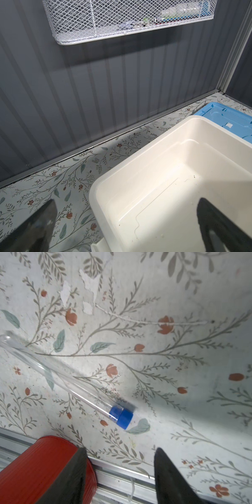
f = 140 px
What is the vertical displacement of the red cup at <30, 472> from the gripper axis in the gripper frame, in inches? 2.3 inches down
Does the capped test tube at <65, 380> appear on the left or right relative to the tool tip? left
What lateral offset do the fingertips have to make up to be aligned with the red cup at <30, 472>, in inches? 3.5 inches left
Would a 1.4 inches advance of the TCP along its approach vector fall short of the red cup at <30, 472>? no
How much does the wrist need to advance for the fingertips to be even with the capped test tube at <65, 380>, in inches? 2.6 inches
